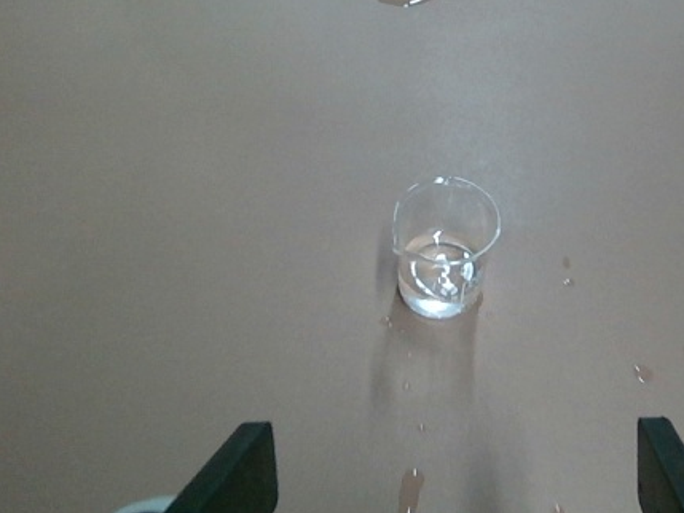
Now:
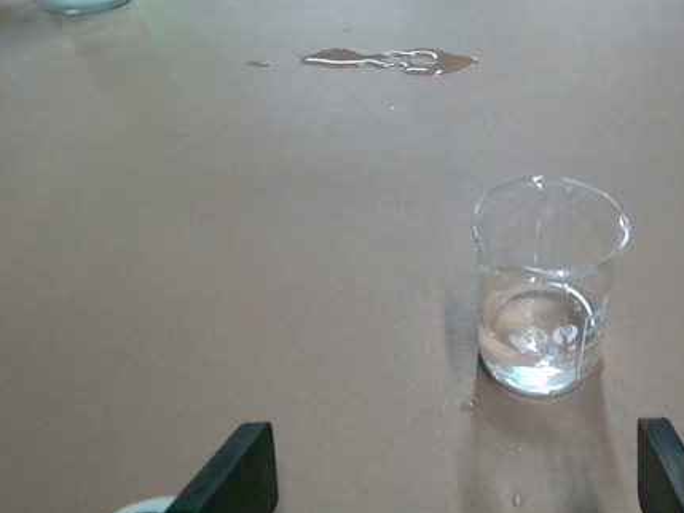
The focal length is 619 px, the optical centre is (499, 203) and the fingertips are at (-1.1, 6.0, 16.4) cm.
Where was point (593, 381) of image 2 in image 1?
[472, 311]
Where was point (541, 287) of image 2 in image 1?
[443, 249]
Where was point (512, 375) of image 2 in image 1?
[417, 304]
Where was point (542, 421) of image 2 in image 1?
[433, 336]
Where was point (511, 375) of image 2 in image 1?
[416, 304]
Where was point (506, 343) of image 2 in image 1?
[414, 284]
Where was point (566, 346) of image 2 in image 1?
[455, 290]
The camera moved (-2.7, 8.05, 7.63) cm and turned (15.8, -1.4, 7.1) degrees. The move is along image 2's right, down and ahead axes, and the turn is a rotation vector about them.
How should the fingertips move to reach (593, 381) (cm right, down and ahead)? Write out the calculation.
In image 1: (472, 311)
Lens distortion: small
Without the rotation = (472, 311) rotated by (-15.8, 1.4, -7.1) degrees = (511, 502)
Disparity in y = 502 - 381 = 121 px
Pixels from centre = 502 - 203 = 299 px
Depth = (focal length × move down - pixels from centre × move ahead) / disparity = (619 × 8.05 - 299 × 7.63) / 121 = (4982.95 - 2281.37) / 121 = 2701.58 / 121 = 22.3 cm
Right of the camera = (x - centre x) × depth / focal length = (593 - 499) × 22.3 / 619 = 3.4 cm
Down from the camera = (y - centre y) × depth / focal length = (381 - 203) × 22.3 / 619 = 6.4 cm
From the fingertips = (right, down, depth) - fingertips = (3.4, 6.4, 22.3) - (-1.1, 6.0, 16.4) = (4.5, 0.4, 5.9) cm
Between the fingers? no
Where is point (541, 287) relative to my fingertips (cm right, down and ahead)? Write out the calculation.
In image 1: (443, 249)
Lens distortion: small
Without the rotation = (443, 249) rotated by (-15.8, 1.4, -7.1) degrees = (473, 434)
Disparity in y = 434 - 287 = 147 px
Pixels from centre = 434 - 203 = 231 px
Depth = (focal length × move down - pixels from centre × move ahead) / disparity = (619 × 8.05 - 231 × 7.63) / 147 = (4982.95 - 1762.53) / 147 = 3220.42 / 147 = 21.9 cm
Right of the camera = (x - centre x) × depth / focal length = (541 - 499) × 21.9 / 619 = 1.5 cm
Down from the camera = (y - centre y) × depth / focal length = (287 - 203) × 21.9 / 619 = 3.0 cm
From the fingertips = (right, down, depth) - fingertips = (1.5, 3.0, 21.9) - (-1.1, 6.0, 16.4) = (2.6, -3.0, 5.5) cm
Between the fingers? no
